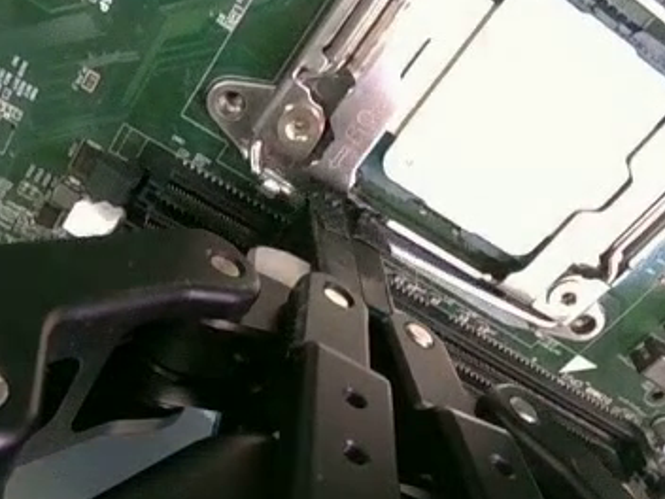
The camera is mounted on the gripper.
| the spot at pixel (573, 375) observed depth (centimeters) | 18.3 |
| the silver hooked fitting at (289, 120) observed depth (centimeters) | 14.2 |
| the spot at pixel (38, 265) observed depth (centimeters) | 8.7 |
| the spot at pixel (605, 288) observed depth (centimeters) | 16.5 |
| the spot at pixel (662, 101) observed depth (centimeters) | 14.1 |
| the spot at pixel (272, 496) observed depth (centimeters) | 7.6 |
